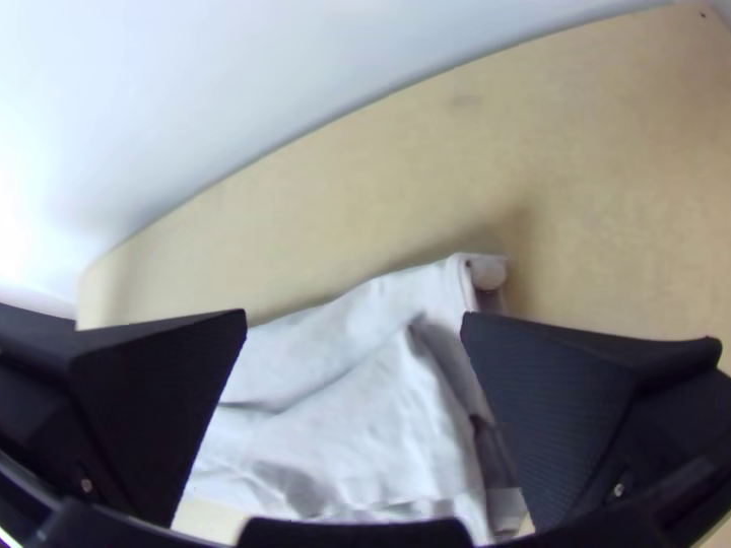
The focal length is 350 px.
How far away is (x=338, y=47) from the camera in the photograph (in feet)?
0.893

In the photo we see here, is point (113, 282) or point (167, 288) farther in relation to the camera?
point (113, 282)

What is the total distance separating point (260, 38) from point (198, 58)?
6.4 centimetres

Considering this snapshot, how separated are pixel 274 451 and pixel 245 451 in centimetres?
4.1

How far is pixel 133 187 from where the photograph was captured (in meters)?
0.412

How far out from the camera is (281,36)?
0.815 ft

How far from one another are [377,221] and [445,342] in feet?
0.374

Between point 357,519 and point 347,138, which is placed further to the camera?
point 347,138

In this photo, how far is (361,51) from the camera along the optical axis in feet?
0.916

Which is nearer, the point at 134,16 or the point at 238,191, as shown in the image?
the point at 134,16

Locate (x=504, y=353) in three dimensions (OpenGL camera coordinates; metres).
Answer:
(0.036, -0.022, -0.086)

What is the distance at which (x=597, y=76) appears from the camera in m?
0.199

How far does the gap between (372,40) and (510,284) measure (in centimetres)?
24.4

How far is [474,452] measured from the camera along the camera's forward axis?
0.201 m

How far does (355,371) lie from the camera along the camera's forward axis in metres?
0.258

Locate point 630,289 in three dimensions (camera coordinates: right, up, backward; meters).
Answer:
(0.170, -0.016, -0.177)

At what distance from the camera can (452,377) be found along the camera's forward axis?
0.697 feet

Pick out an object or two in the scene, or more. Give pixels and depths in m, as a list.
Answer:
- shirt (378,406): 0.245 m
